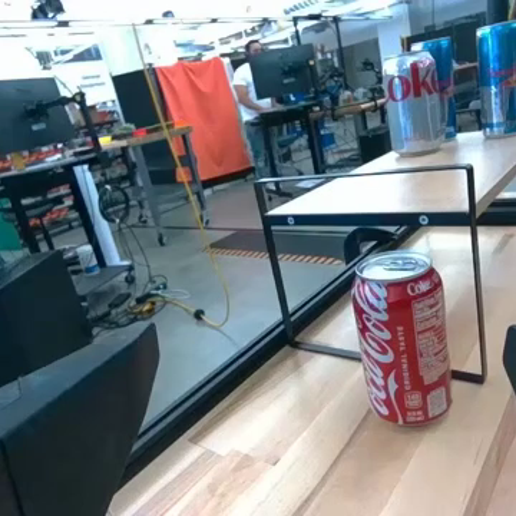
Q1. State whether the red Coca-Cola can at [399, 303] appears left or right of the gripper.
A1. My answer: right.

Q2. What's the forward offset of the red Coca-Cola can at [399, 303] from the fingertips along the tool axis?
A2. Still 19 cm.

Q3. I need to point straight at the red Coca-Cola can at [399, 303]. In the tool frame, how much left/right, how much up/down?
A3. The gripper should go 6 cm to the right and 8 cm down.

